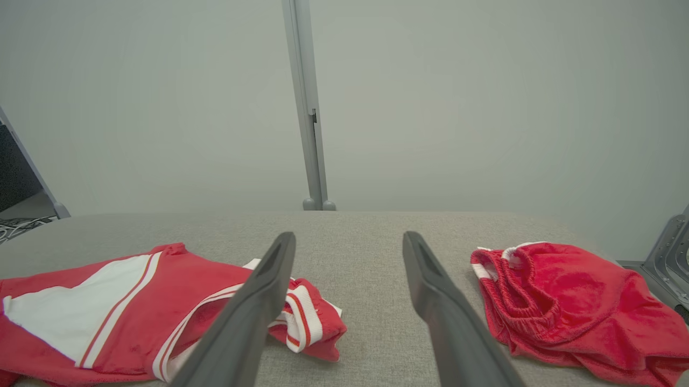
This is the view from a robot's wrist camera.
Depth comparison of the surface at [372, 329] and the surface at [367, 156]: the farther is the surface at [367, 156].
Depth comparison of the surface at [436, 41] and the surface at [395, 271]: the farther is the surface at [436, 41].
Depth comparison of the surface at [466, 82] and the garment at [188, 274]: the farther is the surface at [466, 82].
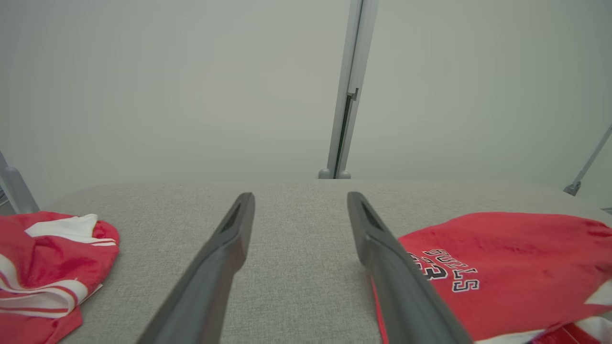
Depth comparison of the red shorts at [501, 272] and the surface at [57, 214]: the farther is the surface at [57, 214].
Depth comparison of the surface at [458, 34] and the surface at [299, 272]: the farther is the surface at [458, 34].
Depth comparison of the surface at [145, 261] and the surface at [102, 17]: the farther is the surface at [102, 17].
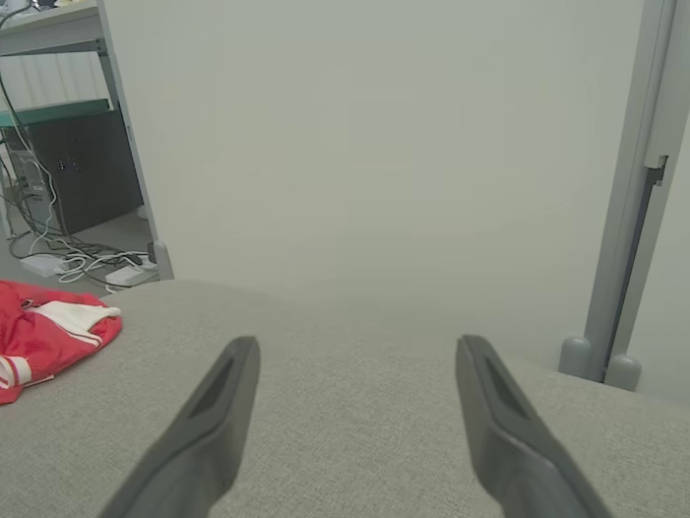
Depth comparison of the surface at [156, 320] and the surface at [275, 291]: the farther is the surface at [275, 291].
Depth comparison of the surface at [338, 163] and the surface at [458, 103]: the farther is the surface at [338, 163].
